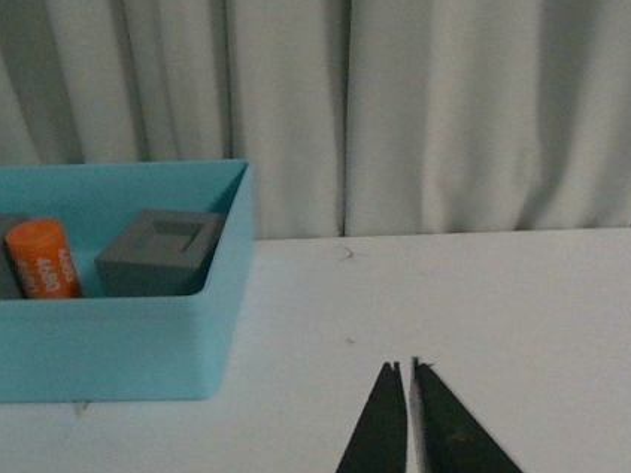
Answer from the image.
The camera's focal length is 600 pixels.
- the spot at [17, 100] camera depth: 595 millimeters
- distance from camera to the spot at [0, 79]: 579 millimeters
- the spot at [510, 14] to the spot at [0, 79] straight line: 487 millimeters
- camera range to the spot at [339, 161]: 631 millimeters
- the spot at [618, 220] range from camera: 652 millimeters
- the spot at [318, 169] camera distance: 627 millimeters
- depth reading for the spot at [510, 14]: 538 millimeters
- the spot at [42, 132] depth estimate: 618 millimeters
